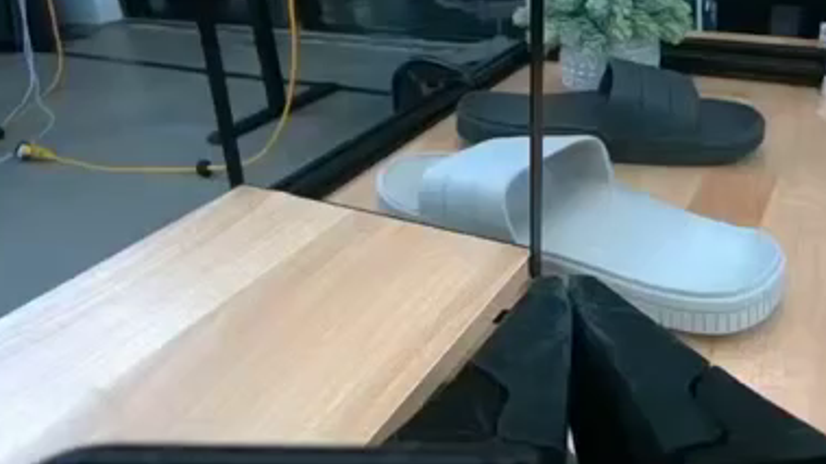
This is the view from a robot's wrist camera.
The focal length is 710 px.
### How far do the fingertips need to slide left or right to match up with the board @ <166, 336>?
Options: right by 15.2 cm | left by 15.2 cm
left by 15.2 cm

